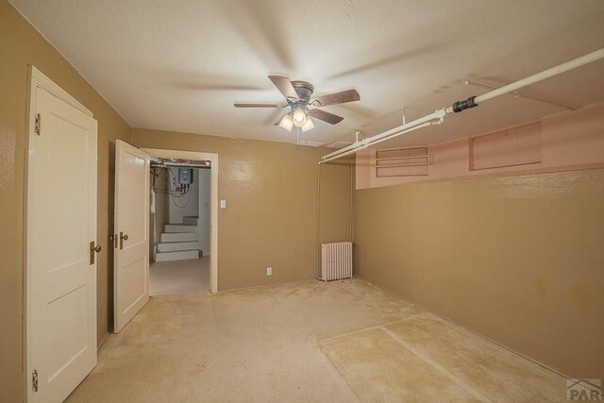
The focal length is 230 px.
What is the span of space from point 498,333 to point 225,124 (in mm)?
3832

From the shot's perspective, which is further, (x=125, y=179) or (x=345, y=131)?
(x=345, y=131)

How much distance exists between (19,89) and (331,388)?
2.71m

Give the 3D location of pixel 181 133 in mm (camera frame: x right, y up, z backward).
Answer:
(-1771, 1000, -3434)

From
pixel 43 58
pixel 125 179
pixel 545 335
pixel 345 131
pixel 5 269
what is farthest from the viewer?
pixel 345 131

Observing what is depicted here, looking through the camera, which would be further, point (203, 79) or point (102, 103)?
point (102, 103)

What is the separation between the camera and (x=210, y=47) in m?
1.53

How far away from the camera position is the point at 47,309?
1.47m

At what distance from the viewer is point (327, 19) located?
1296mm

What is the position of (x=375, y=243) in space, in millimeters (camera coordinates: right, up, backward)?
(1253, -711, -3996)

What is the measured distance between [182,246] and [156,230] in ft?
2.50

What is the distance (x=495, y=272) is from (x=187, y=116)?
3.80 meters

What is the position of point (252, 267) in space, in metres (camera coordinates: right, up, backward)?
(-0.81, -1.07, -3.79)

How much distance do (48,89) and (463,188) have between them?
3755 mm

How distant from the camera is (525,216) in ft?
7.18

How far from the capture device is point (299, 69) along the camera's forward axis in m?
1.76

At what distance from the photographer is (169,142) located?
3367mm

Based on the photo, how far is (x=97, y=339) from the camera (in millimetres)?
2209

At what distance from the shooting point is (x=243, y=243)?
3744 millimetres

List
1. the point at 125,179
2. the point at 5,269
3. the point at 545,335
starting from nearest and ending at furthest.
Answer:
the point at 5,269 → the point at 545,335 → the point at 125,179

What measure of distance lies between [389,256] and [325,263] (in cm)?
109

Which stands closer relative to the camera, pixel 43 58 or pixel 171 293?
pixel 43 58

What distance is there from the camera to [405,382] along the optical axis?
1791 mm
